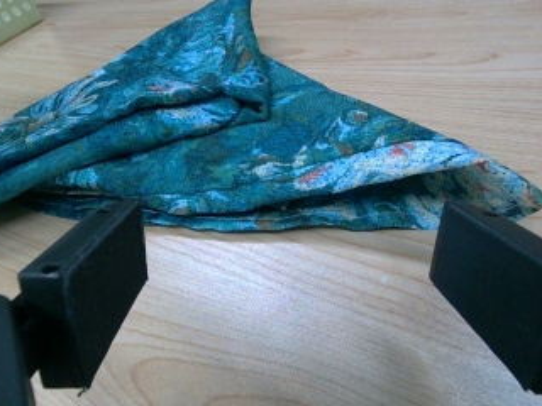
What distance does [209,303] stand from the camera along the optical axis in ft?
0.445

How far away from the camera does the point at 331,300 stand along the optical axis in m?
0.129

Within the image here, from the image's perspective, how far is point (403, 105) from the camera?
0.197 meters

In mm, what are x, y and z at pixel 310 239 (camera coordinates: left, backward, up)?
(-16, -148, -15)

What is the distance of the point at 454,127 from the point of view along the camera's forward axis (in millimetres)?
179

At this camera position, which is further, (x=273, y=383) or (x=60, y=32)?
(x=60, y=32)

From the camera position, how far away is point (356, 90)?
0.214 metres

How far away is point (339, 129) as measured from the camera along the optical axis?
0.476 feet

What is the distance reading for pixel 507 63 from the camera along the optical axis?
0.206 m

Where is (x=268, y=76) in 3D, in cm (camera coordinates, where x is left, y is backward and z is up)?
(0.2, -20.1, 6.9)

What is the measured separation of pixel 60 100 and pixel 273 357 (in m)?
0.212

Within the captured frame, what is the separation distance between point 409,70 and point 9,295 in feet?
0.777

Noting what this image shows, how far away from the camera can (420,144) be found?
124mm

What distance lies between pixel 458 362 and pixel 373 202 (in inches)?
2.43

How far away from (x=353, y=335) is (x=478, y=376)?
36 millimetres

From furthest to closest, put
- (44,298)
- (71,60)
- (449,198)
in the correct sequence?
(71,60) → (449,198) → (44,298)

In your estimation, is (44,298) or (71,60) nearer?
(44,298)
